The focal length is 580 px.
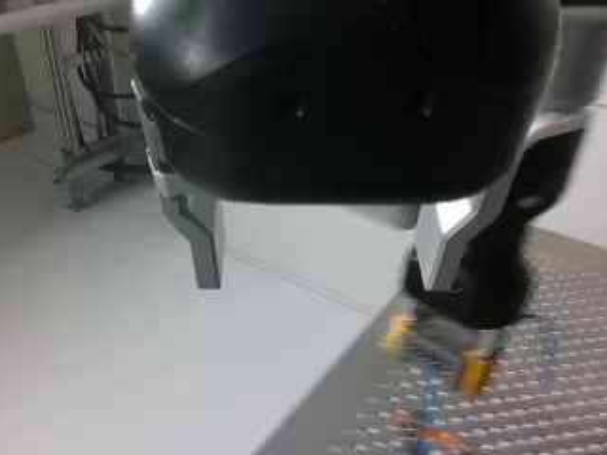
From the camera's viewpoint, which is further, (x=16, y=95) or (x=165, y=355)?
(x=16, y=95)

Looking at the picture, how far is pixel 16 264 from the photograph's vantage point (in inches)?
69.45

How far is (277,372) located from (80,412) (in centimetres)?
47.9

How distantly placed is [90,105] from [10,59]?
2.167 ft

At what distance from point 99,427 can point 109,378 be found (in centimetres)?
14.2

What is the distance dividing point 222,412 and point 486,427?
0.974 metres

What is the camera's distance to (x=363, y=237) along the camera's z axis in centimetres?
155.1

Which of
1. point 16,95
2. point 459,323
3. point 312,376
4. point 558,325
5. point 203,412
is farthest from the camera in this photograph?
point 16,95

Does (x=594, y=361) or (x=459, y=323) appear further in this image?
(x=594, y=361)

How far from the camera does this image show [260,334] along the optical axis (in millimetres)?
1566

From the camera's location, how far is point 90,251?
6.045 ft

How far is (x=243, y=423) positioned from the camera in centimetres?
132.6

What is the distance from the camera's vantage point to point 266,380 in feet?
4.713

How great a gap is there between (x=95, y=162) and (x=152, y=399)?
988 mm

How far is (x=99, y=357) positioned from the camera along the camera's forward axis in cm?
146.4

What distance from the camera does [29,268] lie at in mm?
1749

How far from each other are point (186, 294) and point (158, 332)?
171 millimetres

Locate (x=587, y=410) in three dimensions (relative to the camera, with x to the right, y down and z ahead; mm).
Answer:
(240, 155, 499)

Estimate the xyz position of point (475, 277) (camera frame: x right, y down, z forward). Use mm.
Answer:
(94, 28, 321)

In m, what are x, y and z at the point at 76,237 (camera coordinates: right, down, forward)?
(-0.758, 0.035, 1.901)

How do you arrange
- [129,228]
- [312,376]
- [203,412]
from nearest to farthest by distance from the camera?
[203,412] < [312,376] < [129,228]

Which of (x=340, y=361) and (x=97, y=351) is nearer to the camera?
(x=340, y=361)

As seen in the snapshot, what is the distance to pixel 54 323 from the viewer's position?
5.098ft
